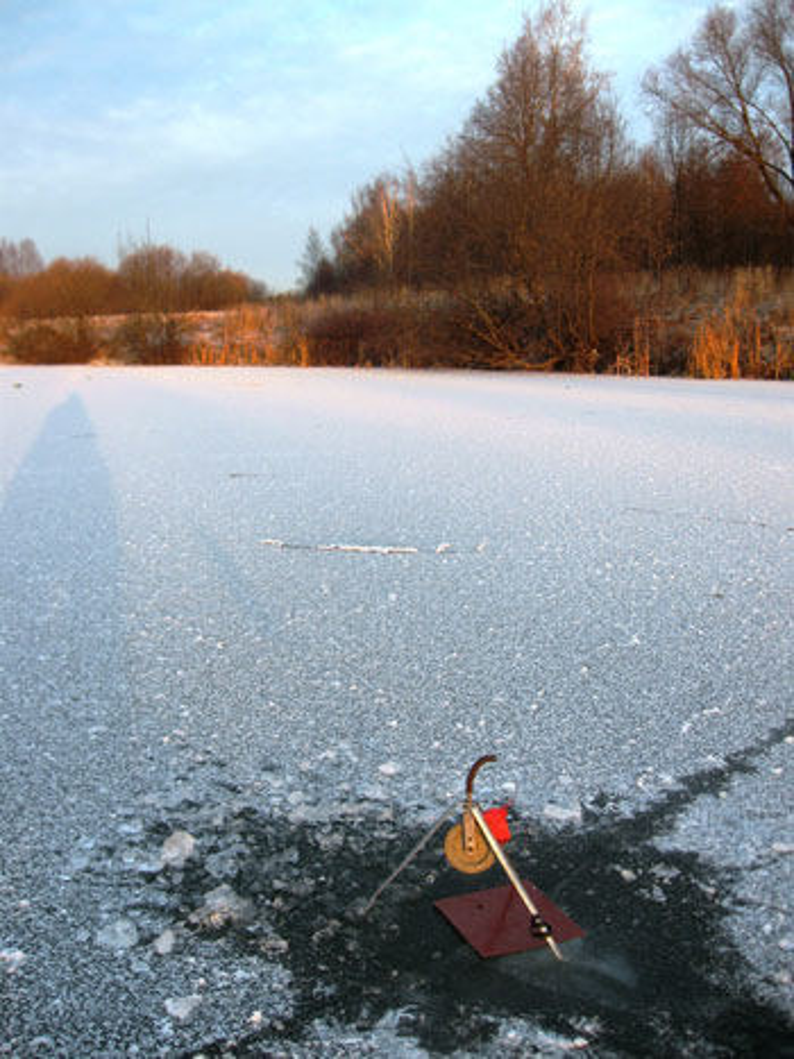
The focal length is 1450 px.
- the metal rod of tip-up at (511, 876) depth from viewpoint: 6.0 feet
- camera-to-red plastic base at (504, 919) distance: 6.6 feet
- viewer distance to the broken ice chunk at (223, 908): 6.8 feet
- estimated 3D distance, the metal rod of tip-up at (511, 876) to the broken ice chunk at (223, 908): 1.6 feet
